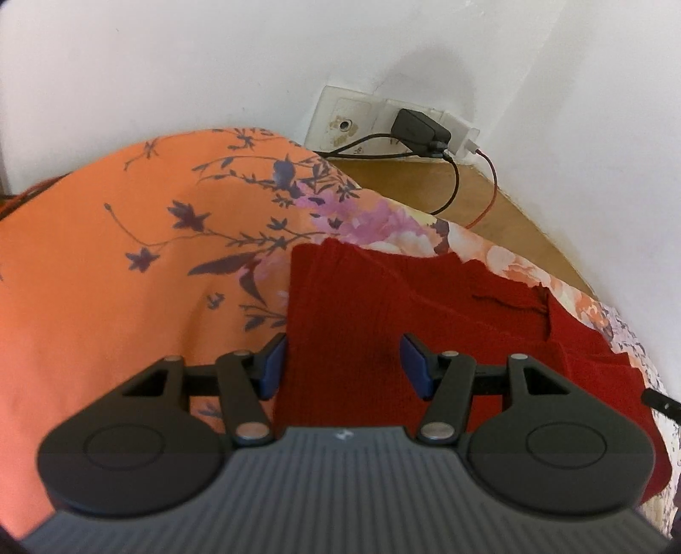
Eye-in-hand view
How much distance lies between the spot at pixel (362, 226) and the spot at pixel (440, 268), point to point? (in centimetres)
8.0 cm
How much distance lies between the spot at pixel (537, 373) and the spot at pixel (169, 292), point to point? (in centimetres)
19.4 cm
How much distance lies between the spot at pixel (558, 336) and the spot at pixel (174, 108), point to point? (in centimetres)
44.1 cm
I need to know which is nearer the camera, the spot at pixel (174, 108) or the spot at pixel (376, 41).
the spot at pixel (174, 108)
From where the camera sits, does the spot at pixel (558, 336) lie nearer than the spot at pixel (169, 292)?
no
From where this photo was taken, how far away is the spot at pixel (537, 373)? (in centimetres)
8.0 cm
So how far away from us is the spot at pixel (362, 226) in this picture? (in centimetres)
28.0 cm
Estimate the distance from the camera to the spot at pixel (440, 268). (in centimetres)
27.8 cm
